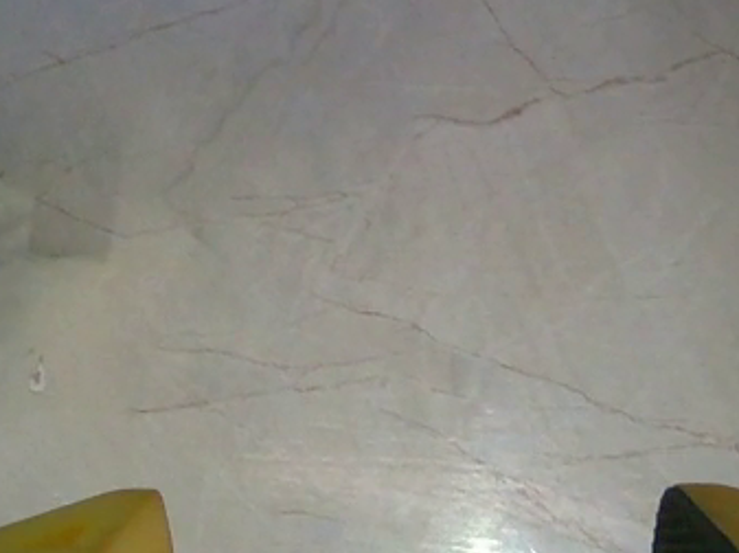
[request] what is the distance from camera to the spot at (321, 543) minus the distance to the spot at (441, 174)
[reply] Just about 3.2 centimetres.
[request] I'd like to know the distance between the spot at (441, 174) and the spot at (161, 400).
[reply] approx 10.4 centimetres
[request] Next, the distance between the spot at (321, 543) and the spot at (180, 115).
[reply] They're about 11.9 centimetres apart.
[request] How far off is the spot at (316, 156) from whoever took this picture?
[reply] Its depth is about 21.4 centimetres.
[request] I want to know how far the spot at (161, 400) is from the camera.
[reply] Maybe 24.5 centimetres.
